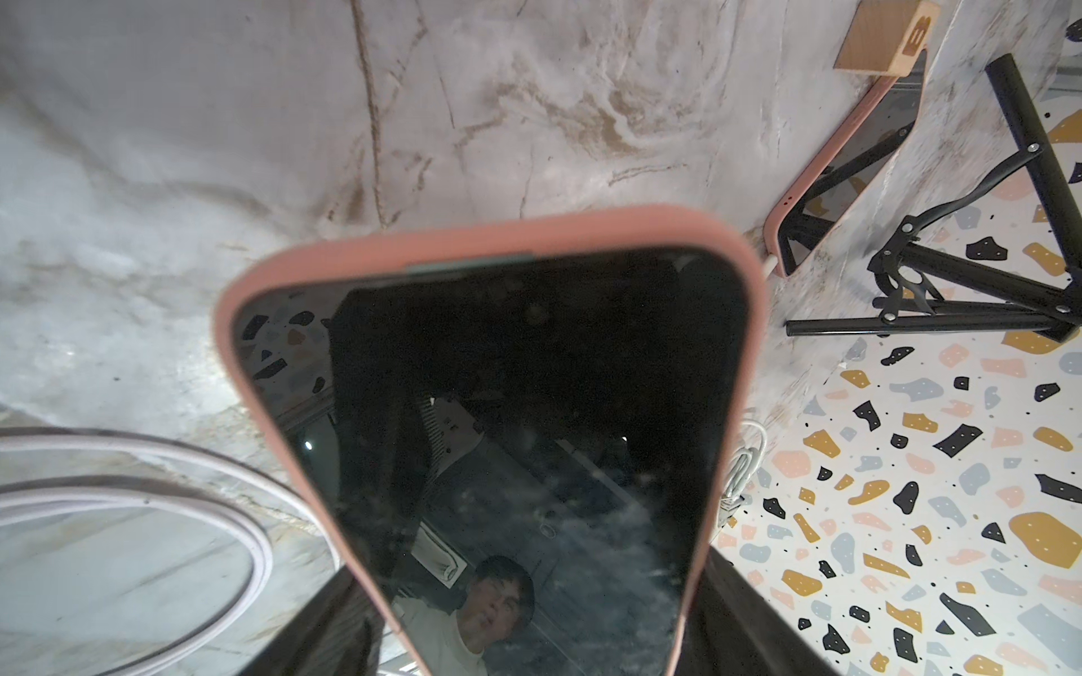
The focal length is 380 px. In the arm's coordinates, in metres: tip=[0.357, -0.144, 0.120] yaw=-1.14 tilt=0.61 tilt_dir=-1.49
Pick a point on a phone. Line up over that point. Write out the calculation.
Phone: at (839, 172)
Where the gripper would land: (401, 343)
Offset right in the picture ~ 0.318 m
Offset up in the picture ~ 0.024 m
Picture right, in the arm's axes = (cos(yaw), sin(yaw)) = (cos(-1.14), sin(-1.14)) = (0.418, -0.909)
Picture up, in the arm's axes = (-sin(yaw), cos(yaw)) = (0.909, 0.418)
Move = offset right * picture right + offset up * picture up = 0.318 * (0.418, -0.909) + 0.024 * (0.909, 0.418) = (0.155, -0.279) m
Goal = tip + move = (0.357, -0.144) + (0.155, -0.279) = (0.512, -0.423) m
Length of the move = sqrt(0.155**2 + (-0.279)**2) = 0.319 m
Lined up before moving (within 0.02 m)? 0.319 >= 0.02, so no
